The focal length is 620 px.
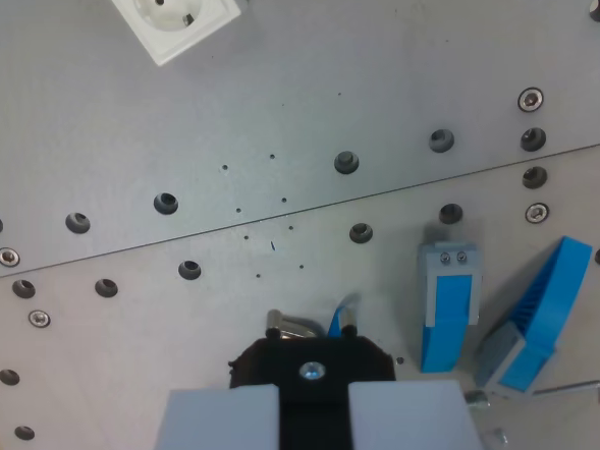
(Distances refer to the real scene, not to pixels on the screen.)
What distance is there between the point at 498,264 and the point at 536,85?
0.144 m

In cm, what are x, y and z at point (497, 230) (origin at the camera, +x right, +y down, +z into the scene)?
(15.5, 0.4, 48.9)

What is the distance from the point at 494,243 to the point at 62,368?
377mm

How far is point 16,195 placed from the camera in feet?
1.523

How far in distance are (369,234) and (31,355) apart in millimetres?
305

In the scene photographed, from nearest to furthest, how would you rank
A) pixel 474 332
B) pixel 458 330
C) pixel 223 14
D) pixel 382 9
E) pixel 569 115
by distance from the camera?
pixel 223 14, pixel 382 9, pixel 569 115, pixel 458 330, pixel 474 332

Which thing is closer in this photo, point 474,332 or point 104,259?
point 104,259

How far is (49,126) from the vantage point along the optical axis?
44.1 centimetres

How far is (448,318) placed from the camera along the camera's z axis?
0.474 meters

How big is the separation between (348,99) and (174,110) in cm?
12.3

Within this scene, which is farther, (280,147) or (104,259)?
(104,259)

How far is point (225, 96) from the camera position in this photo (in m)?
0.435

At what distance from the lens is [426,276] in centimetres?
46.1

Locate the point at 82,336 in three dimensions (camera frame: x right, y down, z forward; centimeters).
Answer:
(-18.3, 9.4, 52.0)

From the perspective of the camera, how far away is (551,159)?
465 millimetres

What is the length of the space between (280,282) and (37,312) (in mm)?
201

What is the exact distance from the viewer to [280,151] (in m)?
0.454

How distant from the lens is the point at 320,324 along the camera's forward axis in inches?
20.59

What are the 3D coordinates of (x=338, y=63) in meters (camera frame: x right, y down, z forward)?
(0.027, -0.111, 0.428)

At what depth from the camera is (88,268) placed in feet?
1.615

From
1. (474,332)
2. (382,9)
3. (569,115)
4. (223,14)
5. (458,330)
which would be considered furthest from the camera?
(474,332)

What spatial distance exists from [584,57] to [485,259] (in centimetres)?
16.5

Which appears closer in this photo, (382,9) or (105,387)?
(382,9)
